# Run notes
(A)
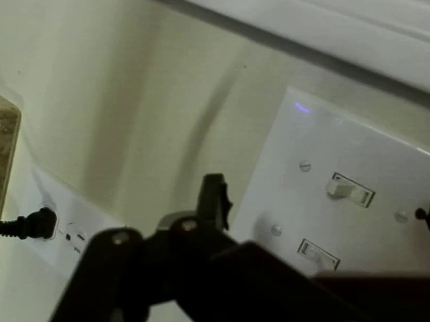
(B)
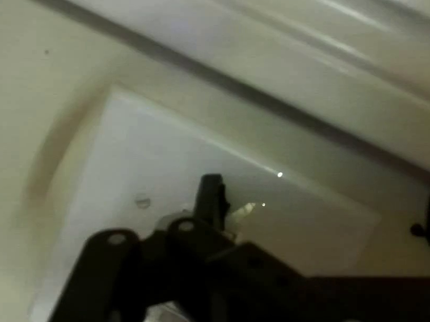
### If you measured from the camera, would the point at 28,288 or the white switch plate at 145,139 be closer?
white switch plate at 145,139

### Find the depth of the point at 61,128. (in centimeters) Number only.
18.5

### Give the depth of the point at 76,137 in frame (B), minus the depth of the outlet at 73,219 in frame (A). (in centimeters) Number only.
-16.3

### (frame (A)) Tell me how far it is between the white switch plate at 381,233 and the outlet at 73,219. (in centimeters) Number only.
25.4

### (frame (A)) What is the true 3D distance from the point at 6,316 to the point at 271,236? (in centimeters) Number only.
32.0

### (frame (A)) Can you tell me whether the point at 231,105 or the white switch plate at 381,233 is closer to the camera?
white switch plate at 381,233

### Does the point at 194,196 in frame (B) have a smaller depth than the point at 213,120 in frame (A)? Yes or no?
Yes

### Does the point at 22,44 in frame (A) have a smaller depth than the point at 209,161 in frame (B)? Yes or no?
No

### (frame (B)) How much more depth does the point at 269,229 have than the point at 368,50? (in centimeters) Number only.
2.8

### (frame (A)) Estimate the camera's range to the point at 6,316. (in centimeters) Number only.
42.1

